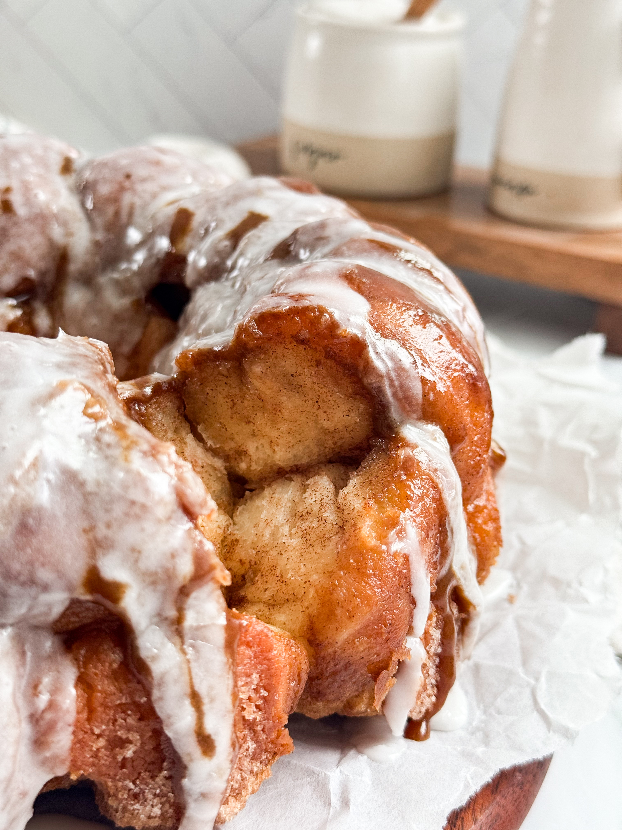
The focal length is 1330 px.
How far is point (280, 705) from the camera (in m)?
0.245
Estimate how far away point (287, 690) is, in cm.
24.5
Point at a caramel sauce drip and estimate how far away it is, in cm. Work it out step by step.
Location: (447, 652)
Edge pixels: (425, 739), (450, 568)
Size in pixels = sqrt((450 - 425)^2 + (739 - 568)^2) = 173 px
Real size: about 3.5 cm
Depth = focal length * real size / size in pixels = 1330 * 3.5 / 173 = 26.9 cm
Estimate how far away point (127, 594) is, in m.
0.233
